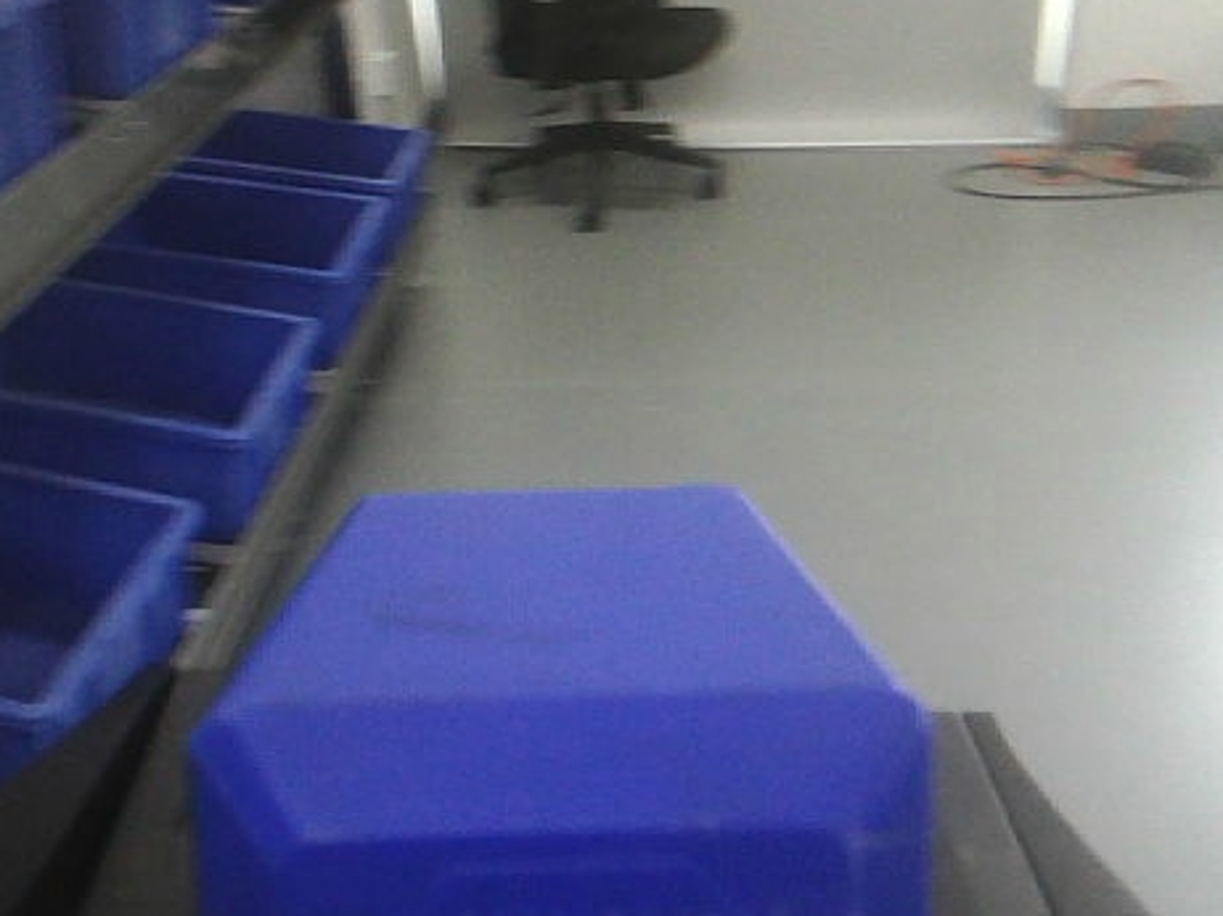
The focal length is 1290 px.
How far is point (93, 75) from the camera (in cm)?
131.0
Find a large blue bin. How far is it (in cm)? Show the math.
Position in the image: (562, 784)
Endpoints: (199, 840), (927, 840)
Apparent span = 927 - 199 = 728 px
Physical span ≈ 4.4 cm
Depth = focal length · physical span / apparent span = 1290 · 4.4 / 728 = 7.8 cm
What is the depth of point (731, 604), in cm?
9.2
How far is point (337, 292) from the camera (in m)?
1.966
